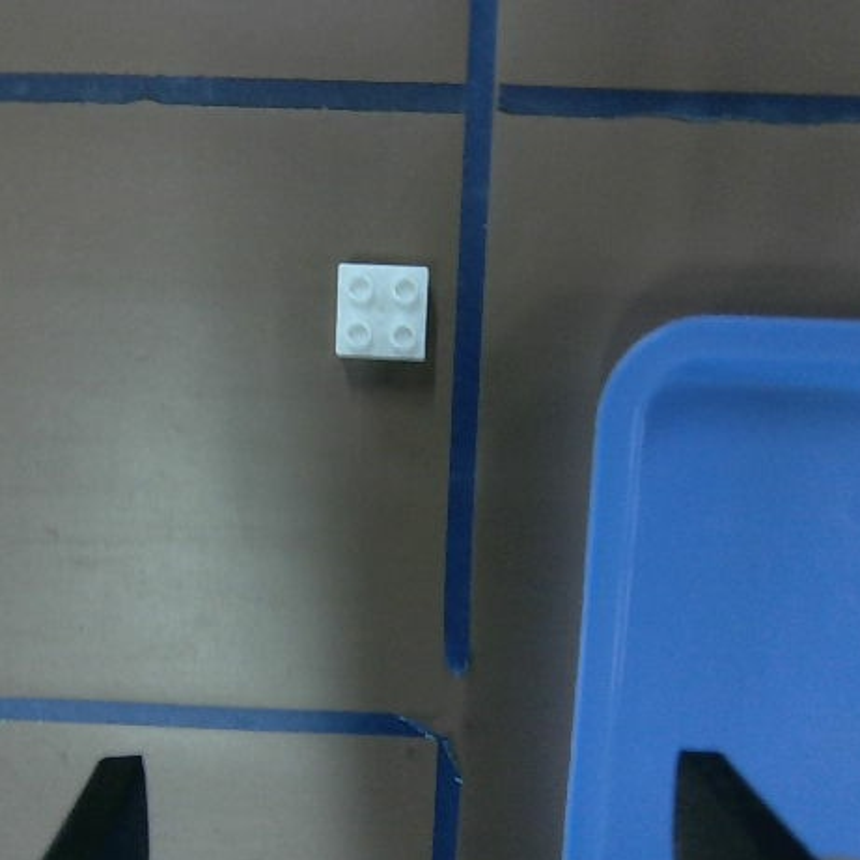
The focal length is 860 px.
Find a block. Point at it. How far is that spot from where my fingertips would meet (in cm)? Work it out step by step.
Where the fingertips would meet: at (415, 760), depth: about 16.0 cm
Block: at (383, 297), depth: about 31.3 cm
Ahead = object depth - fingertip depth = 31.3 - 16.0 = 15.3 cm
Right of the fingertips: about 0.0 cm
Down from the fingertips: about -11.2 cm
Straight-line distance = sqrt(ahead^2 + right^2 + down^2) = sqrt(15.3^2 + 0.0^2 + (-11.2)^2) = 19.0 cm
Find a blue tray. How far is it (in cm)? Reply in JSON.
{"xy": [763, 596], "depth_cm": 32.5}
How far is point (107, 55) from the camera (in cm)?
31.1
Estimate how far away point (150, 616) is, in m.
0.34
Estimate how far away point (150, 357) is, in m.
0.33
